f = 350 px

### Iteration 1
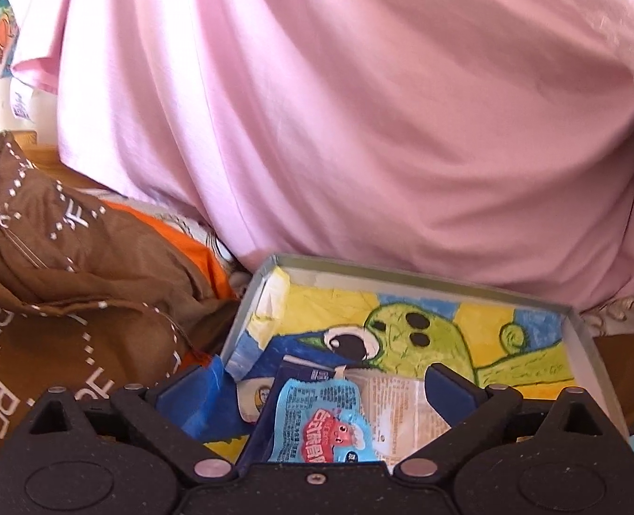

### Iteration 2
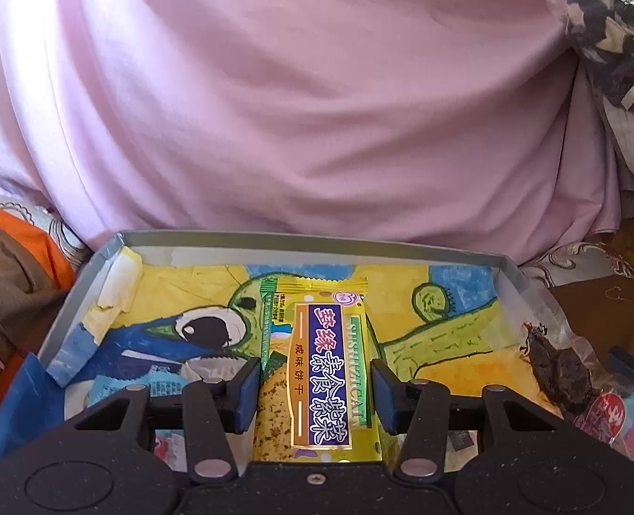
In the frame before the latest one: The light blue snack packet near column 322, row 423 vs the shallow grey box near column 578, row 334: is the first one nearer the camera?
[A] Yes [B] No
A
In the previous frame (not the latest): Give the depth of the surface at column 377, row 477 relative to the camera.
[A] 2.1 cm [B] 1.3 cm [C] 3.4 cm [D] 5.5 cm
D
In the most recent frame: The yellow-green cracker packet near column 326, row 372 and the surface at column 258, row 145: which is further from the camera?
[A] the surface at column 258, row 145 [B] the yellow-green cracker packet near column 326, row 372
A
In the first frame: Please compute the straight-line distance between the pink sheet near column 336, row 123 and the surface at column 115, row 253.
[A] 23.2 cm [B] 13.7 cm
A
